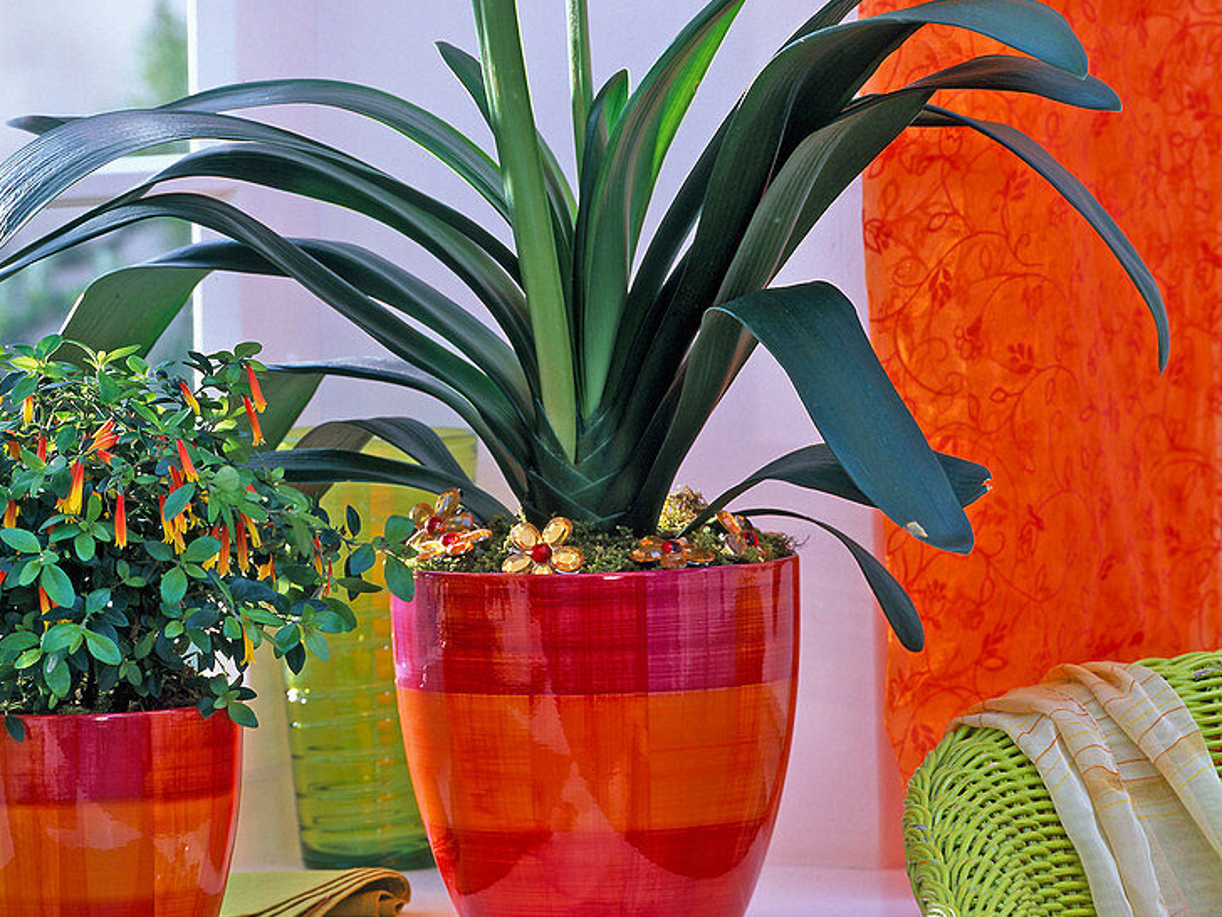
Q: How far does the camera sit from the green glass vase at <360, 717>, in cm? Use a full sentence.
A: From where the picture was taken, the green glass vase at <360, 717> is about 200.1 centimeters away.
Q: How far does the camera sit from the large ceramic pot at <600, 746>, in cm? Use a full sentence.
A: From where the picture was taken, the large ceramic pot at <600, 746> is about 172.5 centimeters away.
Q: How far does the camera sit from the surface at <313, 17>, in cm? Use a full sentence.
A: From where the picture was taken, the surface at <313, 17> is about 217.6 centimeters away.
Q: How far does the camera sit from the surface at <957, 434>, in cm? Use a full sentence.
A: From where the picture was taken, the surface at <957, 434> is about 191.0 centimeters away.
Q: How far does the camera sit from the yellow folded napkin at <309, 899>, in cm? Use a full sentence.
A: From where the picture was taken, the yellow folded napkin at <309, 899> is about 186.6 centimeters away.
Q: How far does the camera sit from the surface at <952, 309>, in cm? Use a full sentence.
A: From where the picture was taken, the surface at <952, 309> is about 191.5 centimeters away.
